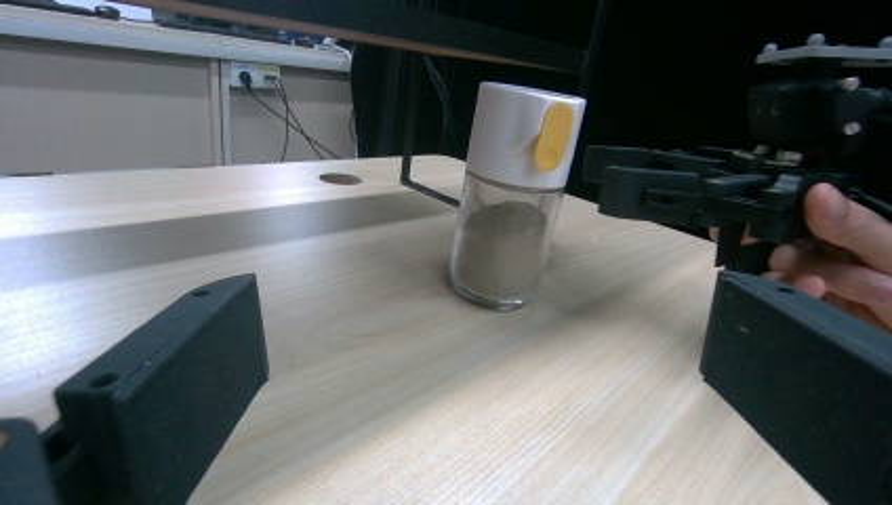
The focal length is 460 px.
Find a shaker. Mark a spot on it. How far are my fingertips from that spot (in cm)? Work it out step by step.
Where the fingertips would meet: at (484, 283), depth ≈ 11.4 cm
Shaker: at (514, 194), depth ≈ 28.6 cm
Forward = object depth − fingertip depth = 28.6 − 11.4 = 17.2 cm
Right of the fingertips ≈ 3.3 cm
Down from the fingertips ≈ -4.4 cm
Distance = √(forward² + right² + down²) = √(17.2² + 3.3² + (-4.4)²) = 18.1 cm
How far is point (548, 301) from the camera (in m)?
0.341
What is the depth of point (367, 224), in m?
0.441
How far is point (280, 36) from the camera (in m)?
1.805
